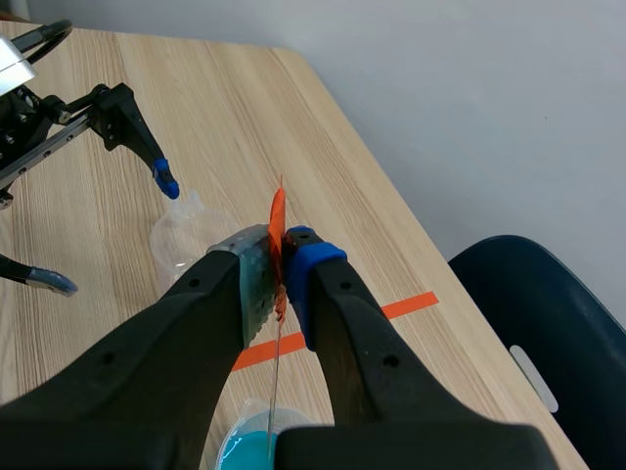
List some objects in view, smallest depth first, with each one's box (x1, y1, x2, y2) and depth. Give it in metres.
cup with blue liquid: [215, 399, 313, 470]; 0.355 m
clear plastic cup: [215, 399, 314, 470]; 0.389 m
orange tape strip: [233, 292, 438, 371]; 0.432 m
dark blue chair: [449, 236, 626, 470]; 0.596 m

